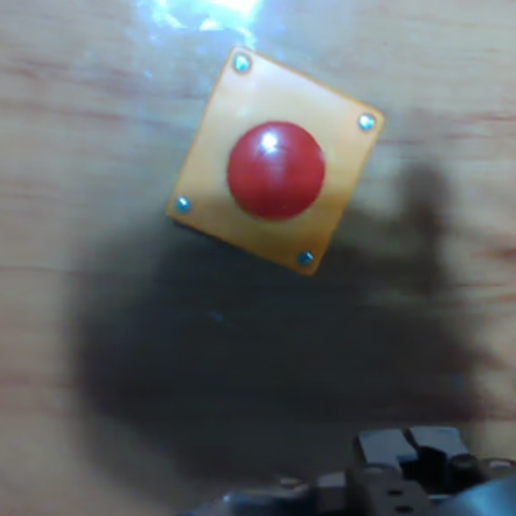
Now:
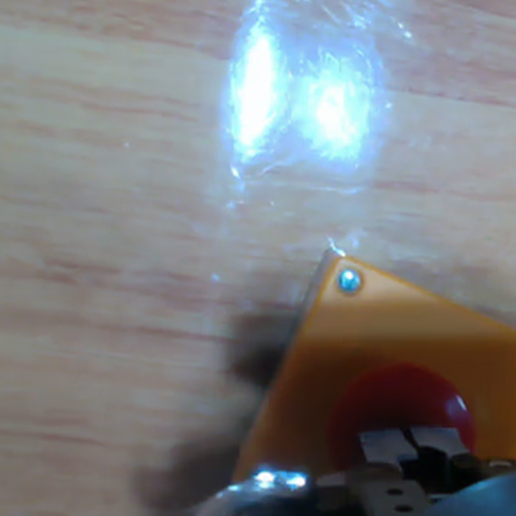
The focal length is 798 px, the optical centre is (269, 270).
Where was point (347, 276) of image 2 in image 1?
[240, 60]
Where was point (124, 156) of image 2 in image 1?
out of view
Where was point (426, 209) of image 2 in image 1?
[303, 21]
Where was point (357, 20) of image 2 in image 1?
out of view
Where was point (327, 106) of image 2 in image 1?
out of view
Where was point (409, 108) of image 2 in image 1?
out of view
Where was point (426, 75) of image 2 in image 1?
out of view
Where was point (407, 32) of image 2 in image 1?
out of view
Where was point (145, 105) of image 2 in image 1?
out of view
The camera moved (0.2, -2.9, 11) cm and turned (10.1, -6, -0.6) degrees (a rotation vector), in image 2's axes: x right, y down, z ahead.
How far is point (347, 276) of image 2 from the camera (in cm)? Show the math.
Match in image 1: (240, 60)
Lens distortion: small
Corrected for the turn = (240, 60) rotated by (-10.1, 6, 0.6) degrees = (325, 205)
Disparity in y = 205 − 276 = -71 px
Pixels from centre = 205 − 270 = -65 px
Depth = (focal length × move down − pixels from centre × move ahead) / disparity = (798 × (-2.9) − (-65) × 11) / (-71) = (-2314.2 − (-715)) / (-71) = -1599.2 / (-71) = 22.5 cm
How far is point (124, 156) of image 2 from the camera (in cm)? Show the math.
Match in image 1: out of view, so can't triangulate
Depth ≈ 28.9 cm
